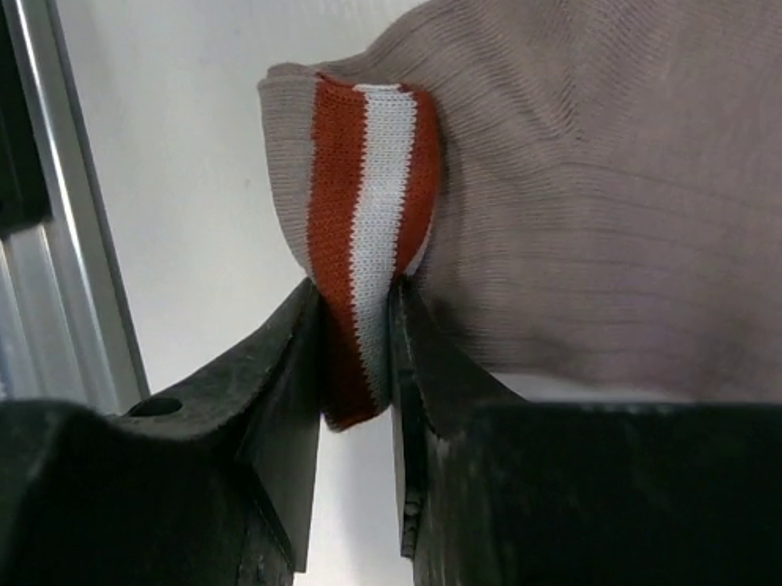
How far the fingers are from the red-and-white striped cuff near <369, 232>? Answer: 0.022 metres.
How much approach distance remains between the fingertips and the socks near <651, 152>? Answer: 0.009 metres.
How far off are the gripper fingertips from the metal rail near <52, 152>? Answer: 0.134 metres.
